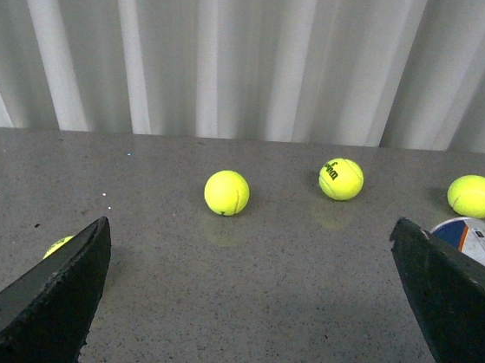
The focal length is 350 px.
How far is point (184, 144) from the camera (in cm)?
71.8
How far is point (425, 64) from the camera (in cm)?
66.6
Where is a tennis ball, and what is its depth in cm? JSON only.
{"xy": [226, 189], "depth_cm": 49.7}
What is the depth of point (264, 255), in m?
0.465
